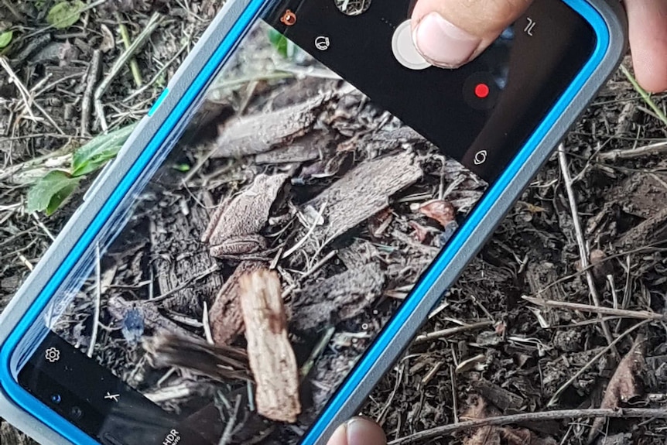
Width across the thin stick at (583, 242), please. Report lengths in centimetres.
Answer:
About 0.3 centimetres, judging by the image.
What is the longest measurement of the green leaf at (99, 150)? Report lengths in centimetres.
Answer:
Somewhere around 3.0 centimetres.
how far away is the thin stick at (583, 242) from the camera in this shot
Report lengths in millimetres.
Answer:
It's roughly 459 millimetres from the lens.
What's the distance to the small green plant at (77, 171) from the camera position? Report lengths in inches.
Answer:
I'd estimate 17.5 inches.
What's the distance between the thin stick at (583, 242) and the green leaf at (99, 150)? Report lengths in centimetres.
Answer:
They're about 18.5 centimetres apart.
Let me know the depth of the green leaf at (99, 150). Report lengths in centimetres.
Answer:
44.5 centimetres.
